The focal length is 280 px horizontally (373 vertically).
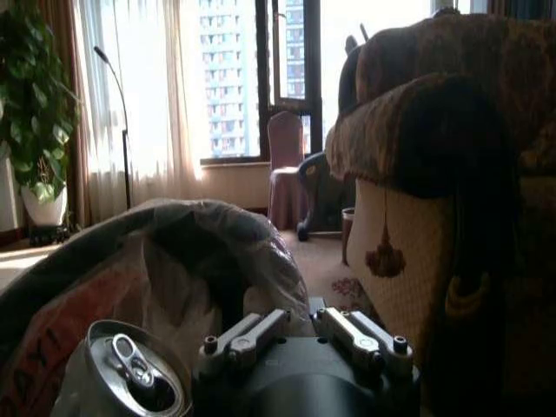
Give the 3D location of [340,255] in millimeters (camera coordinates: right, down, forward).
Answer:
(404, 216, 1926)

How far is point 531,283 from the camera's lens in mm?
648

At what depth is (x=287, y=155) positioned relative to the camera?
3.121 m

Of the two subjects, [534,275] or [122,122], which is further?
[122,122]

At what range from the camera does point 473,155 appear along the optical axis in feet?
2.086

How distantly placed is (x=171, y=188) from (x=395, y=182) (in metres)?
2.884

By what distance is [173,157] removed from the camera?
3121 mm

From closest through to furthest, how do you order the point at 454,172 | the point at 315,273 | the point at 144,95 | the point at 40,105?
the point at 454,172, the point at 315,273, the point at 40,105, the point at 144,95

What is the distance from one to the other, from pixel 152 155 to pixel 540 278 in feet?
10.722

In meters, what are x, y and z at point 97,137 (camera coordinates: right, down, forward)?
(-2.056, -0.639, 3.151)

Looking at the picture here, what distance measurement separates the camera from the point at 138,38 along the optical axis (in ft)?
9.994

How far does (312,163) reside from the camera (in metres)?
2.370

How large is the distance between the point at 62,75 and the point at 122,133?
2.017 ft

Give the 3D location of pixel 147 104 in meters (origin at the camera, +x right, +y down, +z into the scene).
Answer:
(-1.472, -0.899, 3.098)

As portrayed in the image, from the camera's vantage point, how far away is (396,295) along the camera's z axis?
2.890 ft

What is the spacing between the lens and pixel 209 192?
3.191 meters

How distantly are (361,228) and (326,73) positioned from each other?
2.364 metres

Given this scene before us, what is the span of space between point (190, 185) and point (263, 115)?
1033 millimetres

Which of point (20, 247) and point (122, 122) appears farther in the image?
point (122, 122)

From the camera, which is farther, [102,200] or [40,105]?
[102,200]

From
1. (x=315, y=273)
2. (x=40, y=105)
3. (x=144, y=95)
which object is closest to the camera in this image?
(x=315, y=273)

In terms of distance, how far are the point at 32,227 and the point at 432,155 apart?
3.186 m

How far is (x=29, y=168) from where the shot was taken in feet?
7.728
